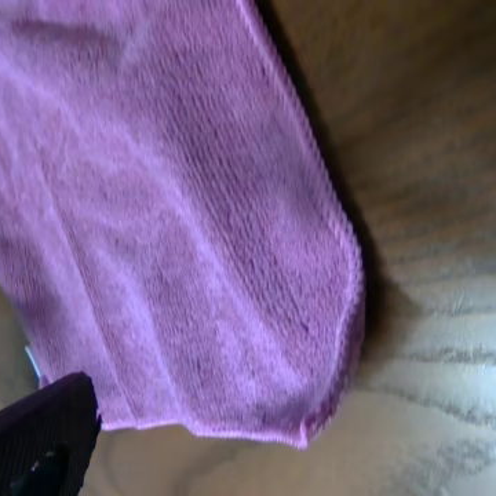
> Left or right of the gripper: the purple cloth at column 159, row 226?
Left.
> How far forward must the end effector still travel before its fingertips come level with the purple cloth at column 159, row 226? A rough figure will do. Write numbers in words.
Nine centimetres.
